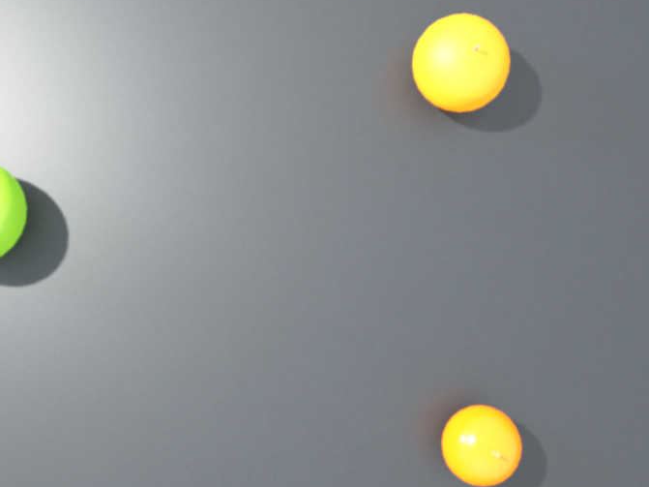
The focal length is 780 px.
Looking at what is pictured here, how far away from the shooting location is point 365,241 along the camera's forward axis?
636 mm

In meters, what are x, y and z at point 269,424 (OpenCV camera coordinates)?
(-0.043, 0.142, 0.617)

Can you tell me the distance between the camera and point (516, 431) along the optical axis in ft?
1.963

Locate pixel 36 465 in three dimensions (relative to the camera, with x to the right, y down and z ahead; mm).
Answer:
(-217, 167, 593)

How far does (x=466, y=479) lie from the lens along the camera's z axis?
1.951ft

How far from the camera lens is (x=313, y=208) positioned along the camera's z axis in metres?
0.632

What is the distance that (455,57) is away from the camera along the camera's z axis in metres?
0.584

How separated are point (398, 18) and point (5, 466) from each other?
468mm

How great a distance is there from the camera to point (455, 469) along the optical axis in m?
0.596

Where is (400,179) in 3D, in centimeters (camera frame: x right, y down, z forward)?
(6.3, -5.2, 64.3)

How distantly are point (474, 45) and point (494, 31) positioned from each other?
26 millimetres

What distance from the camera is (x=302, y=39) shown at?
0.640 m

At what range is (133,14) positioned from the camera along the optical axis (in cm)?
62.4

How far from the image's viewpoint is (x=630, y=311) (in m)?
0.660

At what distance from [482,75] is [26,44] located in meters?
0.354
